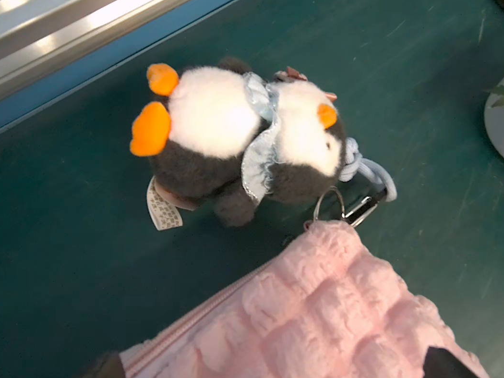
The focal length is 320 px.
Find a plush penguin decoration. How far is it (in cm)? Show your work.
Pixel: (220, 151)
Edge pixels: (133, 123), (342, 163)
Size in pixels = sqrt((342 - 133)**2 + (163 - 123)**2) = 213 px
Real size ~ 10.9 cm
Distance from the camera = focal length * real size / size in pixels = 320 * 10.9 / 213 = 16.4 cm
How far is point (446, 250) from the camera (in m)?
0.207
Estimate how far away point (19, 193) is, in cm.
20.6
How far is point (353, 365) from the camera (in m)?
0.132
